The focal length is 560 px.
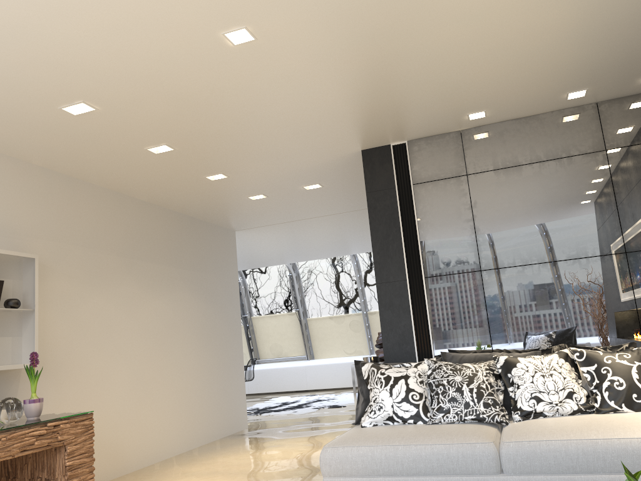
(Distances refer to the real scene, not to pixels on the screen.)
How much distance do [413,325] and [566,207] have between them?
65.1 inches

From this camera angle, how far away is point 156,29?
3113 millimetres

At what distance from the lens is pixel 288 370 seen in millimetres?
13345

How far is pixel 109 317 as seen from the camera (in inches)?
221

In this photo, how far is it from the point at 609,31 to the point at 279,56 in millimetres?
2140

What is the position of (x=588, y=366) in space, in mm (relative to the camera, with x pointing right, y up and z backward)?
(1918, -904, -3978)

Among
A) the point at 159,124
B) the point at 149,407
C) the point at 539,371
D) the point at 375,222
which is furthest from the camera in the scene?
the point at 149,407

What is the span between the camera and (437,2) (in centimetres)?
311

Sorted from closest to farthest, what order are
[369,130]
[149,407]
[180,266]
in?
[369,130] → [149,407] → [180,266]

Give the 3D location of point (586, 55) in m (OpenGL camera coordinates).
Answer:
(1.86, 1.30, -3.89)

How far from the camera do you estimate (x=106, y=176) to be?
548cm

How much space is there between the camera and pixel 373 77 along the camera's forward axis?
392 centimetres

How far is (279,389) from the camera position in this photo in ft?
43.8

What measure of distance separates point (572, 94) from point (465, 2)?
6.21 feet

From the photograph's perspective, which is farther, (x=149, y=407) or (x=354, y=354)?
(x=354, y=354)

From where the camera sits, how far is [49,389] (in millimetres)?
4770

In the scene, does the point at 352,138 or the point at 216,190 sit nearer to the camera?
the point at 352,138

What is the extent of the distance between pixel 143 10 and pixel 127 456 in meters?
4.39

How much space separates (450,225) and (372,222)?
72 centimetres

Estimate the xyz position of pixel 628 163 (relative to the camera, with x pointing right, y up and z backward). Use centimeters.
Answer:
(255, 64, -460)

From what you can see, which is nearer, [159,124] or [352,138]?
[159,124]

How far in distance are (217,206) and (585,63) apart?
4451 mm

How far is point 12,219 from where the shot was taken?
467cm
